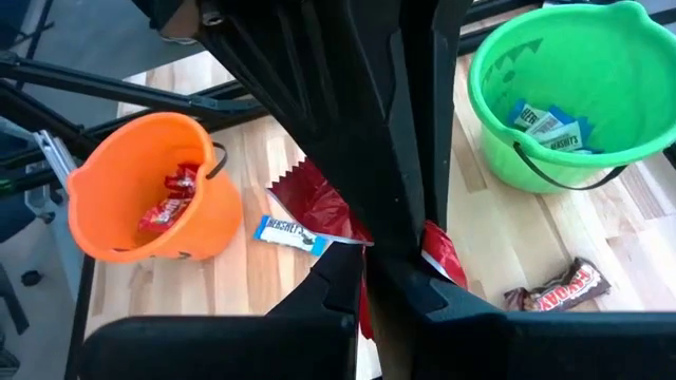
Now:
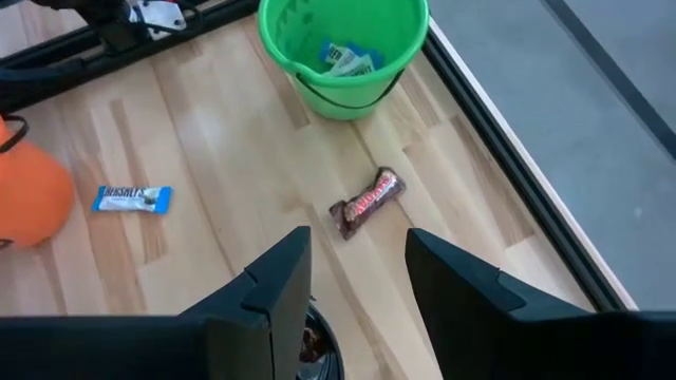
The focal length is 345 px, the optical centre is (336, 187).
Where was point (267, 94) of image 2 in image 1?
hidden
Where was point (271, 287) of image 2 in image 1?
on the gripper
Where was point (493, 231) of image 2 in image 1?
out of view
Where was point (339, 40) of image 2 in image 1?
[536, 102]
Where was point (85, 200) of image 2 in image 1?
[248, 226]
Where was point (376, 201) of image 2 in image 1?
[571, 299]
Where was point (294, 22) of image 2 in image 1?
[494, 80]
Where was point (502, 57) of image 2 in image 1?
out of view
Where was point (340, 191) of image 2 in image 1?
[519, 276]
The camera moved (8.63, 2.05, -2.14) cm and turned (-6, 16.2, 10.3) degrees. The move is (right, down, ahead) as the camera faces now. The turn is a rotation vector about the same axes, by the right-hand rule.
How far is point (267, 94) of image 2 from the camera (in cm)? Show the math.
Same point in image 1: hidden, so can't triangulate
Estimated depth ≈ 46.5 cm
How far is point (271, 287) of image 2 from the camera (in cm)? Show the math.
Same point in image 1: it moves with the camera, so can't triangulate
Estimated depth ≈ 6.7 cm
